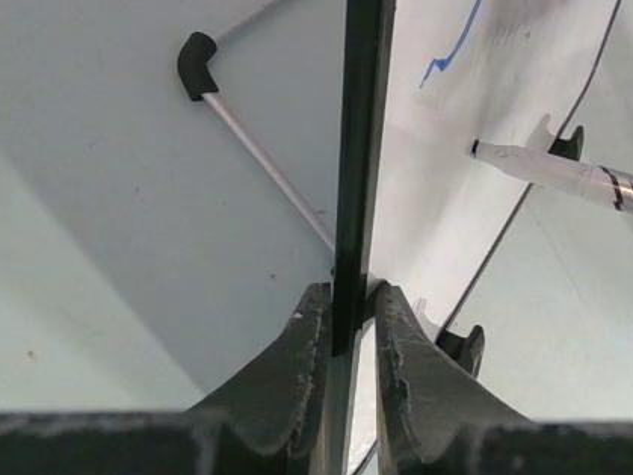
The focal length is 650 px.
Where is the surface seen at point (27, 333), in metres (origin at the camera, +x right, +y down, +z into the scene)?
(-0.082, 0.027, 0.193)

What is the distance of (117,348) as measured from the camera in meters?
0.21

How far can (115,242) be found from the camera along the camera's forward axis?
21.5 centimetres

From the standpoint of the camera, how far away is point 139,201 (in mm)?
223

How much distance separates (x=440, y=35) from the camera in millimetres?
117

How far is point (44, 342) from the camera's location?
7.67 inches

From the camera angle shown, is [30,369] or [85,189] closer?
[30,369]

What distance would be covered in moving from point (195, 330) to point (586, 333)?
23.4 centimetres

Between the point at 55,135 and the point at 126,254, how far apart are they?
44 mm

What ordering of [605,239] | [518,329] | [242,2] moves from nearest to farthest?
[242,2] < [518,329] < [605,239]

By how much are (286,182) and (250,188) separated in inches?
0.60

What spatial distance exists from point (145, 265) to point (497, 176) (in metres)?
0.12

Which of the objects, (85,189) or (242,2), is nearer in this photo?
(85,189)

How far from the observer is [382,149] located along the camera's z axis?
11.3 cm

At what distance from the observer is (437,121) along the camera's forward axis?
13.5 cm

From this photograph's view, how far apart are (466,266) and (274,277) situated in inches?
2.83

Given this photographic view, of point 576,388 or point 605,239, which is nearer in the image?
point 576,388

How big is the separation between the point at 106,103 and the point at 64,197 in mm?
37

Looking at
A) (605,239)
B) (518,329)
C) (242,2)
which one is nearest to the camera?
(242,2)

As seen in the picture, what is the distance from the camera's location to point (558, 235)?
1.187 ft

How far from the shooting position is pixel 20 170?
20.3 cm

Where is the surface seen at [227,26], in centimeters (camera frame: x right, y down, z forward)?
(-3.5, -8.5, 26.2)

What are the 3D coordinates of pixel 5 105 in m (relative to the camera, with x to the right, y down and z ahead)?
(-0.095, -0.041, 0.205)
